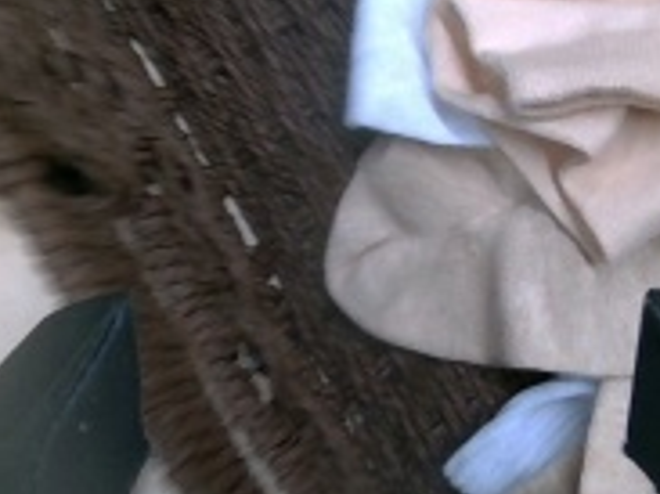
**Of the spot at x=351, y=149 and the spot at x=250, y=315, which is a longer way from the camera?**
In this photo, of the spot at x=351, y=149 and the spot at x=250, y=315, the more distant one is the spot at x=351, y=149.

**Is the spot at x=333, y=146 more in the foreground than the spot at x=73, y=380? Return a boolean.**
False

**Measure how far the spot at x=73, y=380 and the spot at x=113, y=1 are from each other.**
The spot at x=73, y=380 and the spot at x=113, y=1 are 7.0 inches apart.

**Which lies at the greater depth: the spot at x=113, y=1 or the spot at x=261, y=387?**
In terms of distance to the camera, between the spot at x=113, y=1 and the spot at x=261, y=387 the larger belongs to the spot at x=113, y=1.

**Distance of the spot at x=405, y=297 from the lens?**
Seen from the camera, the spot at x=405, y=297 lies at a depth of 8.4 inches.

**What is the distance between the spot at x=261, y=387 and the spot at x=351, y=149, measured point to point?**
A string stretched from the spot at x=261, y=387 to the spot at x=351, y=149 would measure 3.2 inches.

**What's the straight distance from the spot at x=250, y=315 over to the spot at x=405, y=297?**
The distance separating the spot at x=250, y=315 and the spot at x=405, y=297 is roughly 2.1 inches.

